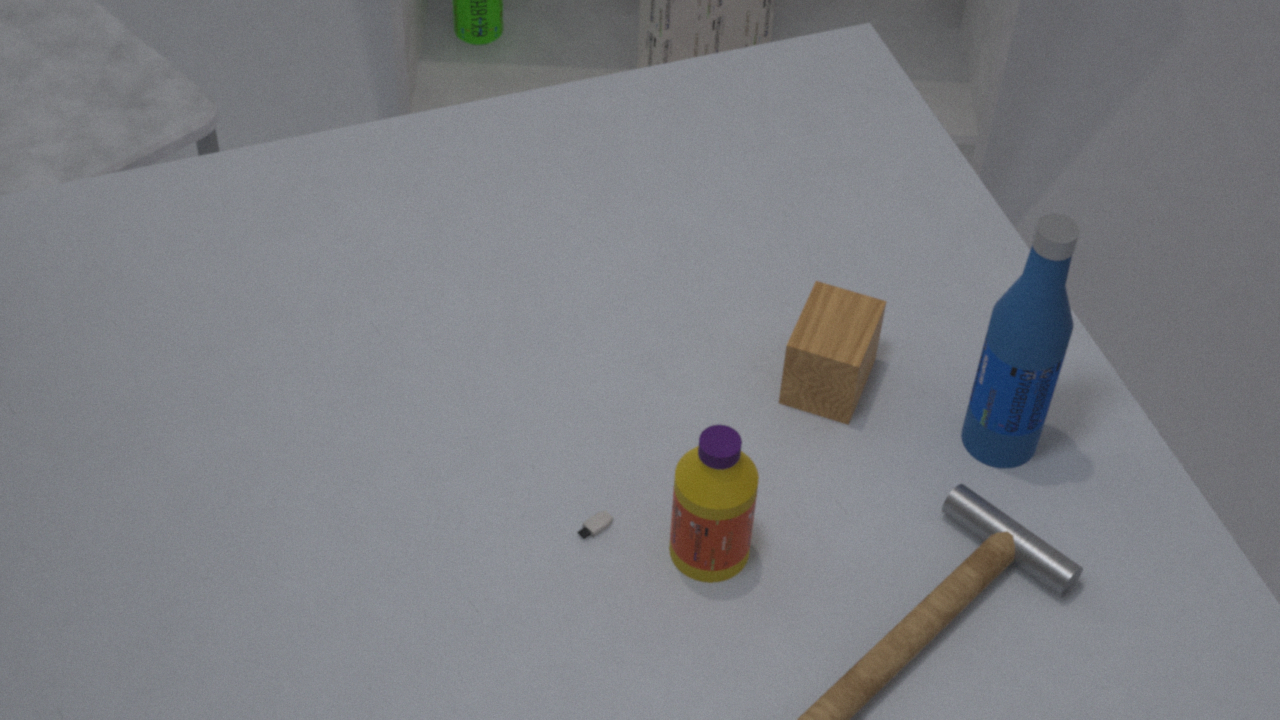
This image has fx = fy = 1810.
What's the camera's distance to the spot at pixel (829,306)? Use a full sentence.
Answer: Seen from the camera, the spot at pixel (829,306) lies at a depth of 1.44m.
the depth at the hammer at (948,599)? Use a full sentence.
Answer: Measured from the camera, the hammer at (948,599) is 1.30m away.
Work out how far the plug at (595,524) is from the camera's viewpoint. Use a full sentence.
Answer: The plug at (595,524) sits 1.36m from the camera.
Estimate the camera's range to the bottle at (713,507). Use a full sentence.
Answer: The photo places the bottle at (713,507) at a depth of 1.27m.
